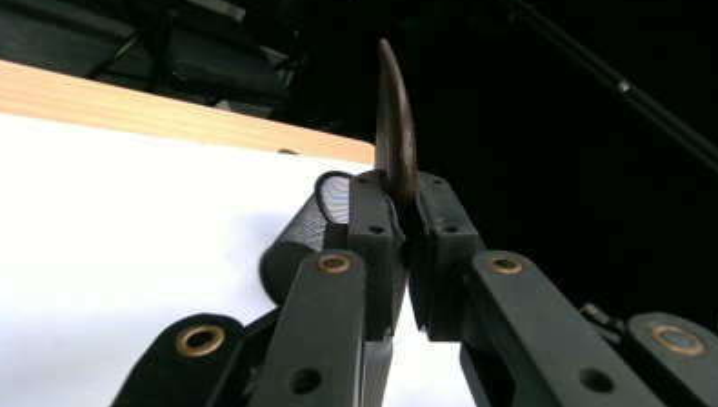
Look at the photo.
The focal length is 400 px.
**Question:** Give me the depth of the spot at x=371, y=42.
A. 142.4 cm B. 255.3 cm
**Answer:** A.

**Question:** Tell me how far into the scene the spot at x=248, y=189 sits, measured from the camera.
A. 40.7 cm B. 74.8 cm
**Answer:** A.

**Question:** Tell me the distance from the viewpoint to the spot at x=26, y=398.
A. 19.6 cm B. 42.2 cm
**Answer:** A.

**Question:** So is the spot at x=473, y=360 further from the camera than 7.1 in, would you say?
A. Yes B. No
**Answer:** B.

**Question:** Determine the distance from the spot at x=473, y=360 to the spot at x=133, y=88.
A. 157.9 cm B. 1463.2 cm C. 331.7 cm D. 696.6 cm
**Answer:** A.

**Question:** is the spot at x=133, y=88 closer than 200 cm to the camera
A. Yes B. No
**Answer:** A.

